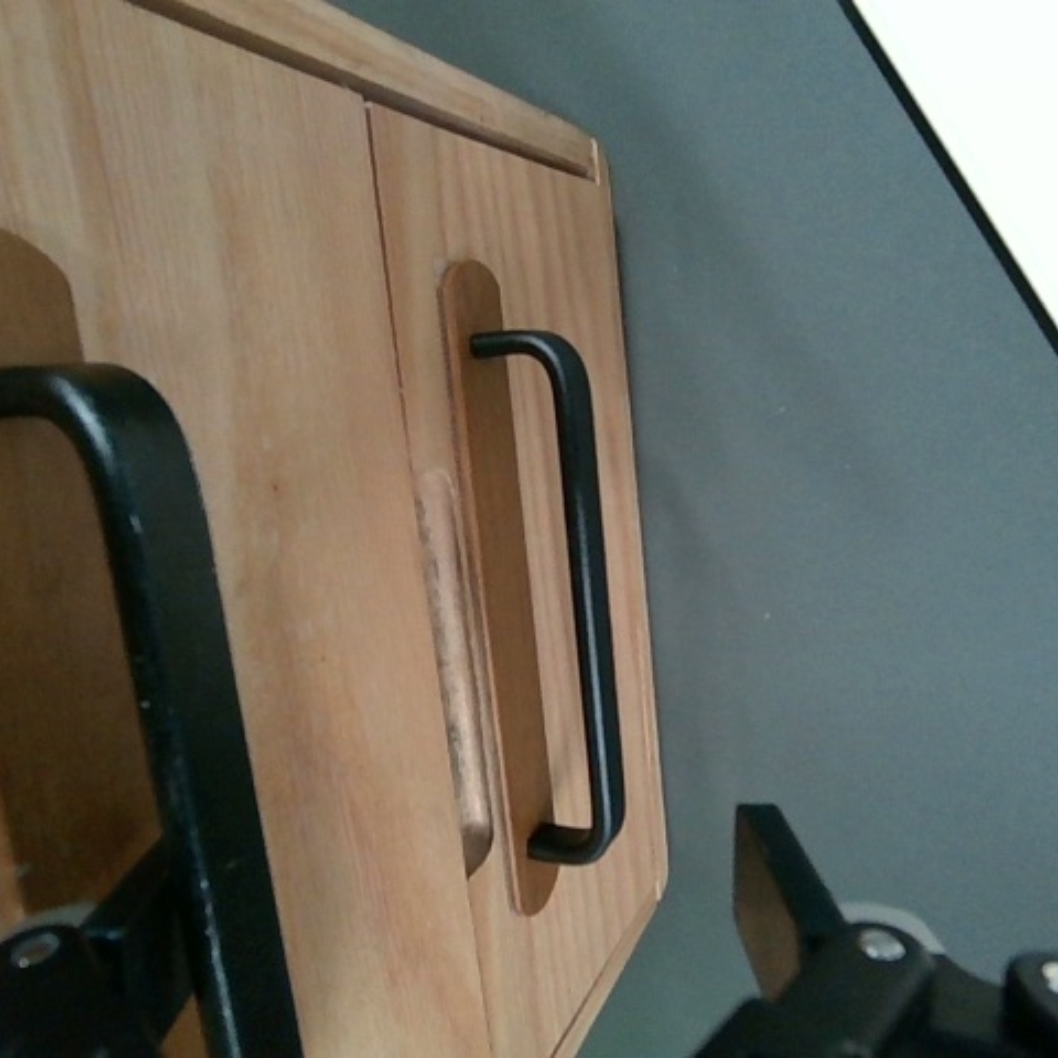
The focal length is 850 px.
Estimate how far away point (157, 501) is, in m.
0.114
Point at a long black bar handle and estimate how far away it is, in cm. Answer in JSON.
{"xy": [117, 424], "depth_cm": 11.2}
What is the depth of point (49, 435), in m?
0.131
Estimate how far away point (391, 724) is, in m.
0.215
